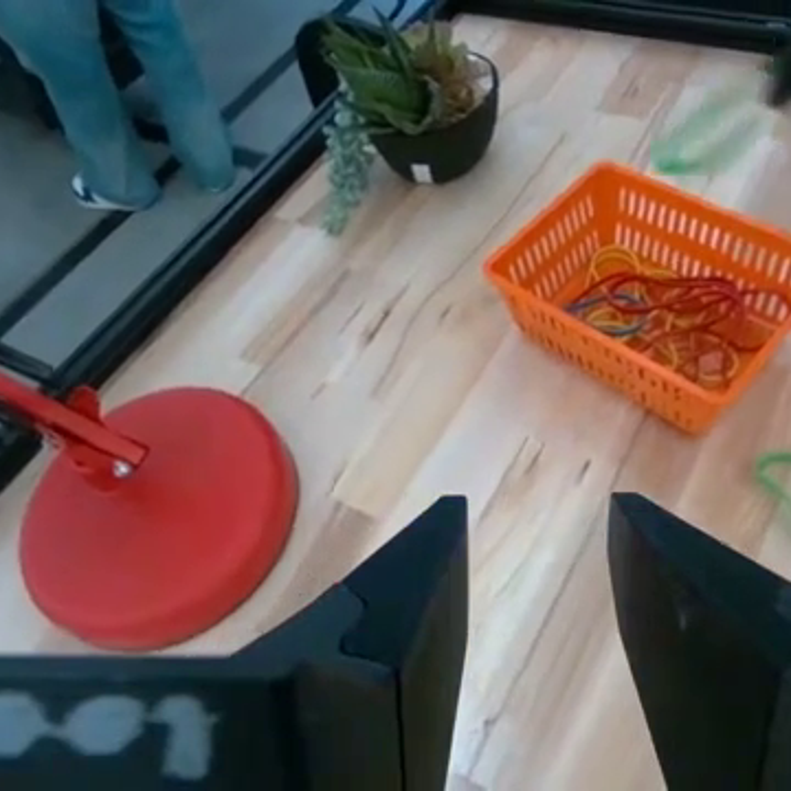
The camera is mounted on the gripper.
Prompt: In your own frame, how far and which ways do you need to move to touch the small potted plant?
Response: 0.051 m left, 0.090 m up and 0.399 m forward in the hand's frame.

Prompt: Is the slotted bright orange plastic bin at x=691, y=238 leftward or rightward of the gripper?
Response: Right, I think.

